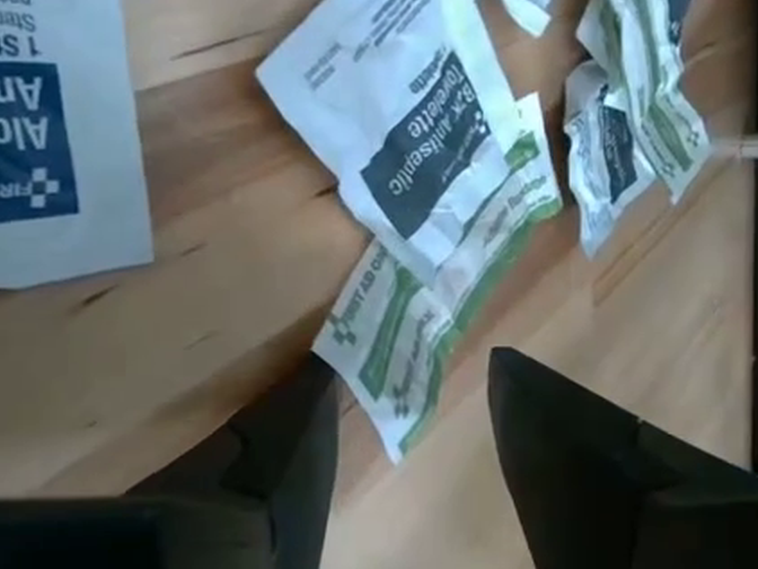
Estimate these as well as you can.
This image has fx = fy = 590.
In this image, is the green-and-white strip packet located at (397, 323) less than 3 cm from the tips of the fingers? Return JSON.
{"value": true}

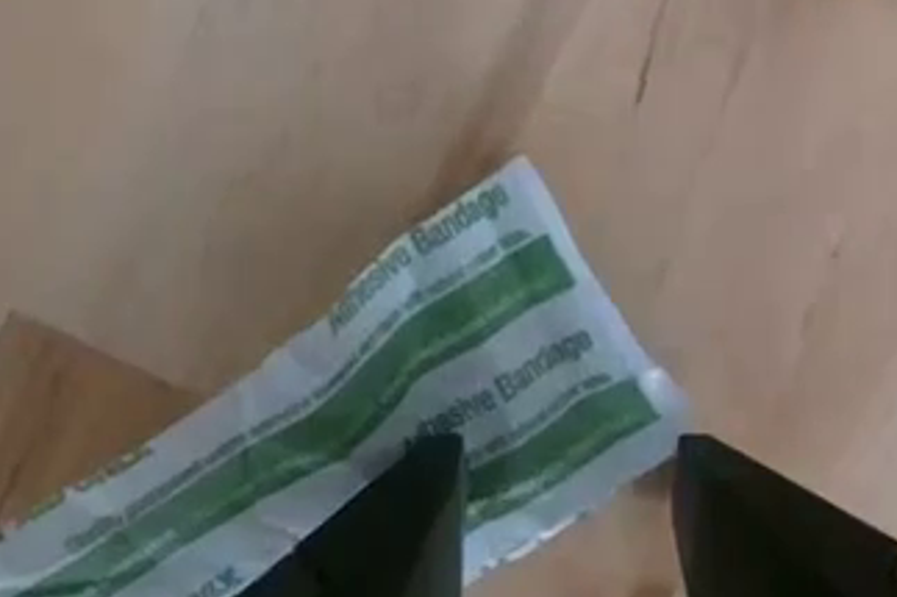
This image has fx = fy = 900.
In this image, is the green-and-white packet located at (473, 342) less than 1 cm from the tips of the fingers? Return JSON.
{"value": false}

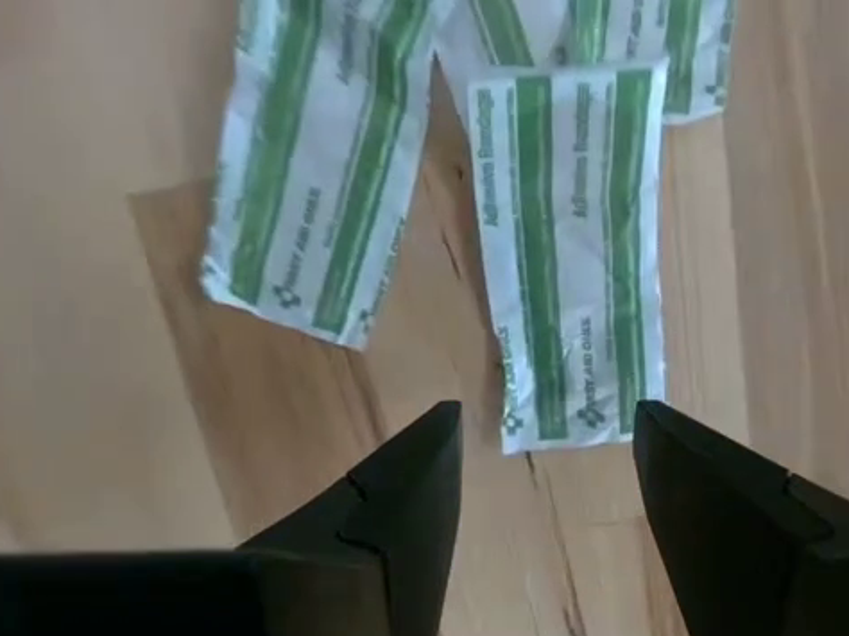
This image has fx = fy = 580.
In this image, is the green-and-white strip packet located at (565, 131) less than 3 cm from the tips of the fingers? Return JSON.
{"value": false}

